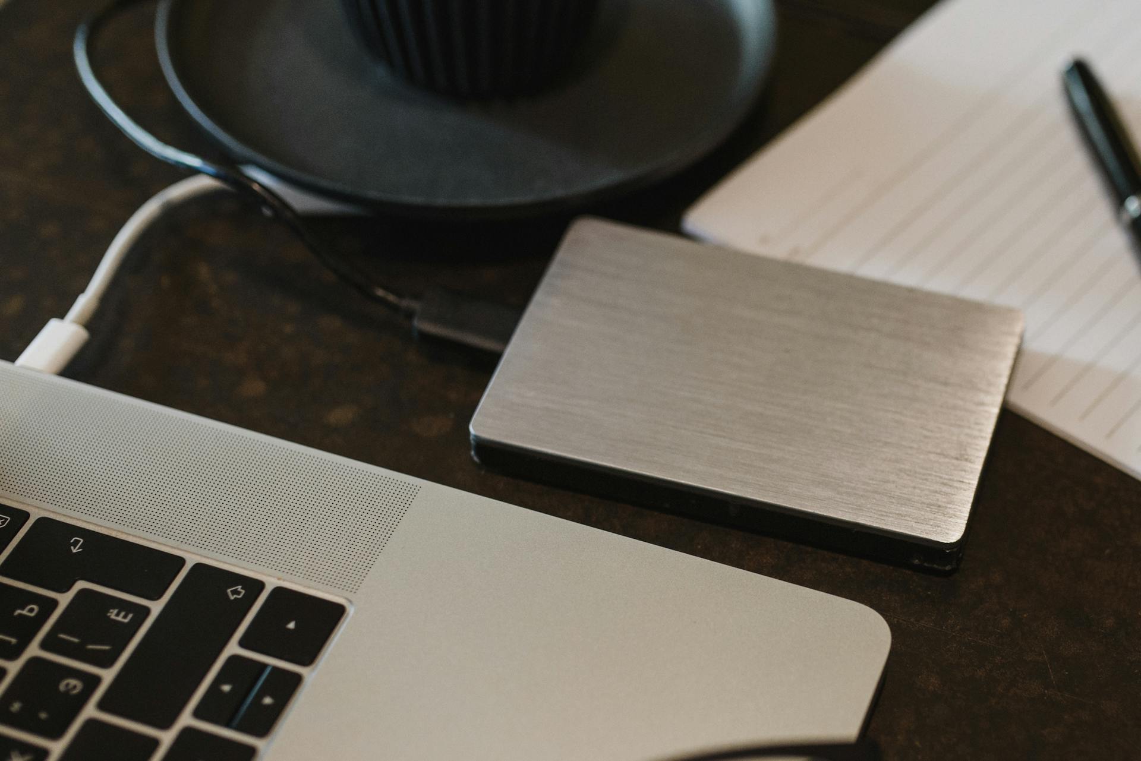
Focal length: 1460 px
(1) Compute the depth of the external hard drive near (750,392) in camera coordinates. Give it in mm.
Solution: approx. 326 mm
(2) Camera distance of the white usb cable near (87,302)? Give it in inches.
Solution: approx. 14.1 in
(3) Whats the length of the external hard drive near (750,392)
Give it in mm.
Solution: approx. 110 mm
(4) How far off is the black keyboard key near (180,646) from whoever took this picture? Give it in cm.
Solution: approx. 29.0 cm
